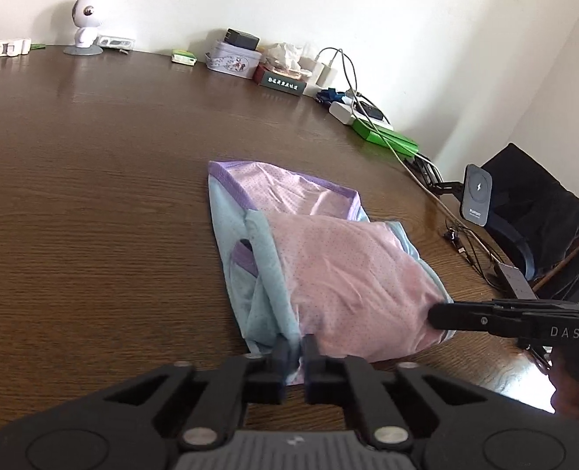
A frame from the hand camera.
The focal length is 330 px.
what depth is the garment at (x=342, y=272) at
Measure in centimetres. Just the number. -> 18.6
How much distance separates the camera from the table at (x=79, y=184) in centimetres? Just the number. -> 21.9
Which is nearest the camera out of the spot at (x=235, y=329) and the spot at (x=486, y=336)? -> spot at (x=235, y=329)
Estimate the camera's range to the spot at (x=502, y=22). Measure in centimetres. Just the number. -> 75.4
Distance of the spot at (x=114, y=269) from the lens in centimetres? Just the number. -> 17.9
